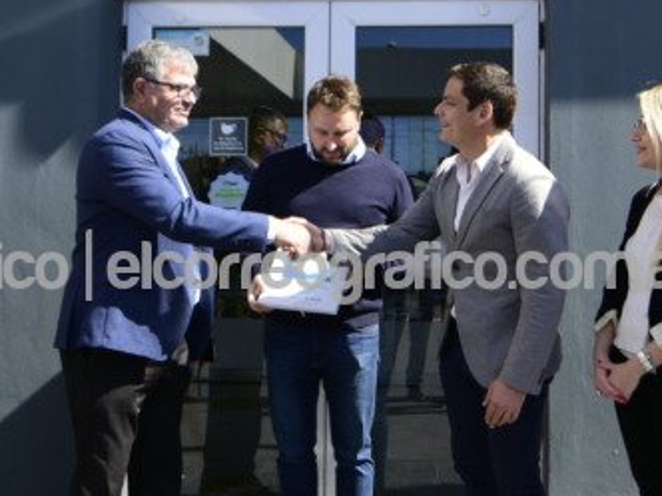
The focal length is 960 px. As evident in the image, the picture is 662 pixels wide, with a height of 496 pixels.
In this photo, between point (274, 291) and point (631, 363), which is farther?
point (274, 291)

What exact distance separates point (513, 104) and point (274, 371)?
153cm

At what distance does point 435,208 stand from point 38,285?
199 centimetres

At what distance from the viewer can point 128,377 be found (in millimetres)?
3719

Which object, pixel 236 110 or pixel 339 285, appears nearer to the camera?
pixel 339 285

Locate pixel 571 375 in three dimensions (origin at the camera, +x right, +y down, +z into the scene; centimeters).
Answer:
(107, 57, 423)

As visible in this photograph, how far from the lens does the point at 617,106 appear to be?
13.8ft

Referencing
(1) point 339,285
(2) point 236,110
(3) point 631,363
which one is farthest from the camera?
(2) point 236,110

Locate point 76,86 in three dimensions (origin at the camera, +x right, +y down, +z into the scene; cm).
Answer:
(-118, -76, 462)

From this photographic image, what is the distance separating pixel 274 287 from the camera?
405 cm

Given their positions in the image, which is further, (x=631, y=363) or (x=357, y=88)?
(x=357, y=88)

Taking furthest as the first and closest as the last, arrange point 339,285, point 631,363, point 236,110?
point 236,110, point 339,285, point 631,363

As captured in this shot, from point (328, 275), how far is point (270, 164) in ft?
1.91

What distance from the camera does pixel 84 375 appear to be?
3707mm

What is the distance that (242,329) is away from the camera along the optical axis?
4.79 metres

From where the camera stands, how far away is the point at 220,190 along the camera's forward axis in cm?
476

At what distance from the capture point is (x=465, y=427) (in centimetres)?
361

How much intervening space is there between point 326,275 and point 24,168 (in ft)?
5.35

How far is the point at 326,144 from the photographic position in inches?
160

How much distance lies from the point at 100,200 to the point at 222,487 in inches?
70.7

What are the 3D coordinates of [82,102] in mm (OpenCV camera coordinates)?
(-1152, -685, 4612)

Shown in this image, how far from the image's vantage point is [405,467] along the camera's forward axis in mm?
4674

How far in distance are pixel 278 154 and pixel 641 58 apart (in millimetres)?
1668
